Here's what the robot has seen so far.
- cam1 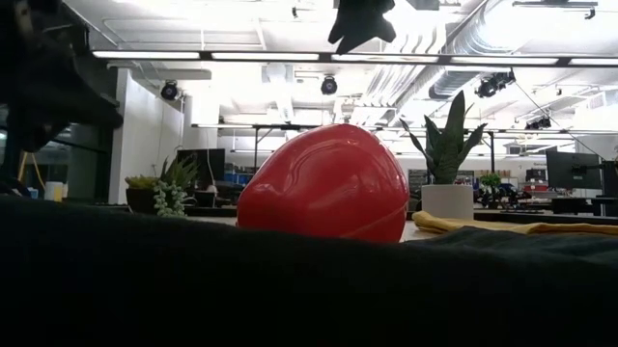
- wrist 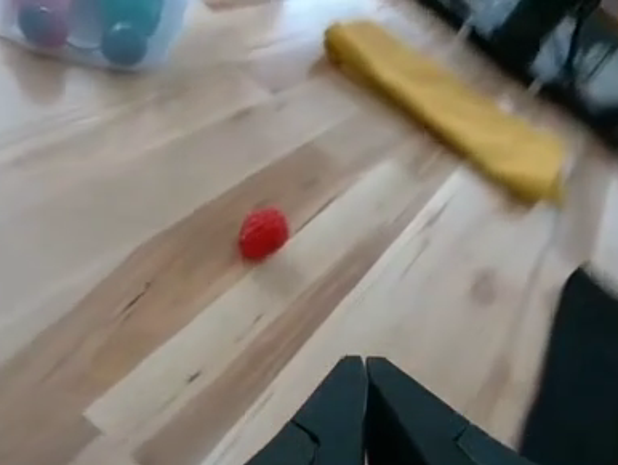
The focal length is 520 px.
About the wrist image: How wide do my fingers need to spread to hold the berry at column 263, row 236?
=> approximately 3.0 cm
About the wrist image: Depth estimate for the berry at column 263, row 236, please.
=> approximately 25.6 cm
